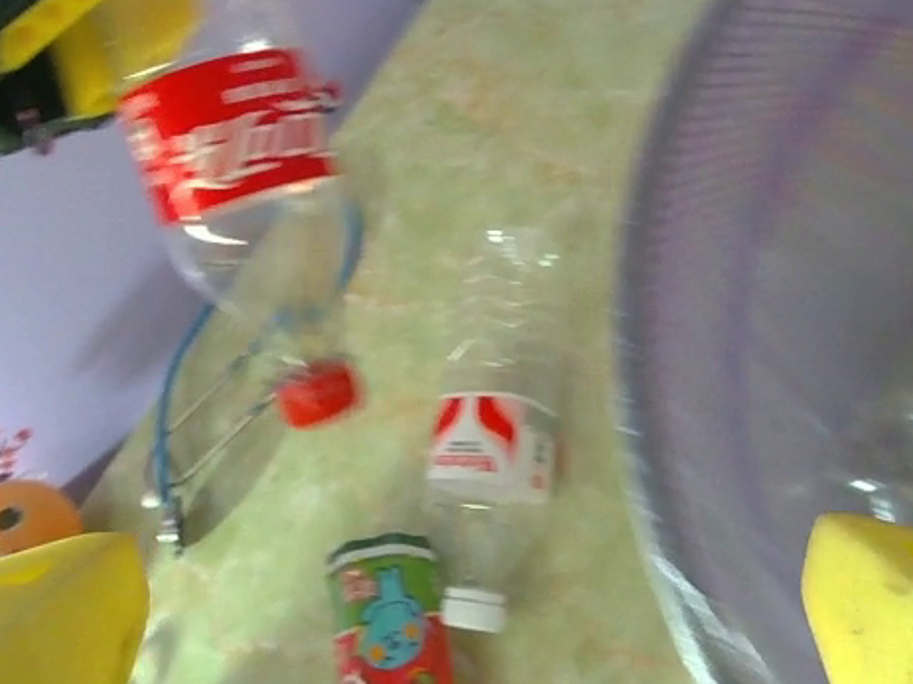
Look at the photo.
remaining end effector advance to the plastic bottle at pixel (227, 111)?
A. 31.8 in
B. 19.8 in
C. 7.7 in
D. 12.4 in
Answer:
C
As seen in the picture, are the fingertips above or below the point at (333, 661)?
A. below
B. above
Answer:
B
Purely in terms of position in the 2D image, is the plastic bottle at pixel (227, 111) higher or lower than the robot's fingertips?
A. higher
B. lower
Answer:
A
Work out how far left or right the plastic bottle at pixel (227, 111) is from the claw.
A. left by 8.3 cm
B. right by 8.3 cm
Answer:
A
